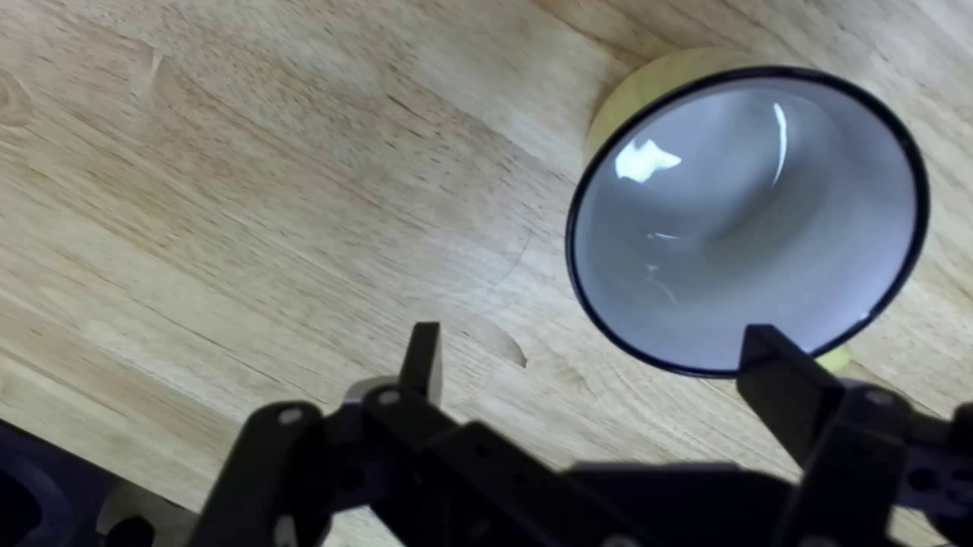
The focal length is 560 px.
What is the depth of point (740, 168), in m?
0.225
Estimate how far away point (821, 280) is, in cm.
18.2
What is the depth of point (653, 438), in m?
0.312
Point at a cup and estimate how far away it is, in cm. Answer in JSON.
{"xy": [748, 215], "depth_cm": 23.0}
